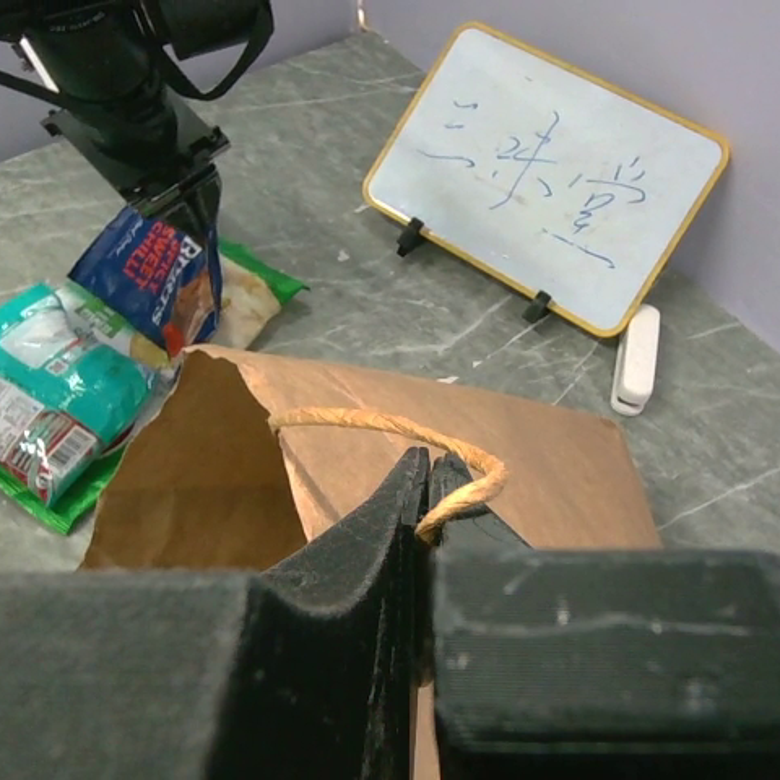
To place the blue snack packet located at [142, 267] at the white board located at [550, 177], which direction across the image would it travel, left or right? Answer: Right
To get the teal packet located at [26, 389] onto the blue snack packet located at [142, 267], is the required image direction down or up? Answer: Up
To be horizontally centred in the wrist-camera photo, does the teal packet located at [26, 389] need to move right or left? Answer: Right
Assess: is the white board located at [550, 177] narrow enough for a finger spread of 20 inches? Answer yes or no. Answer: Yes
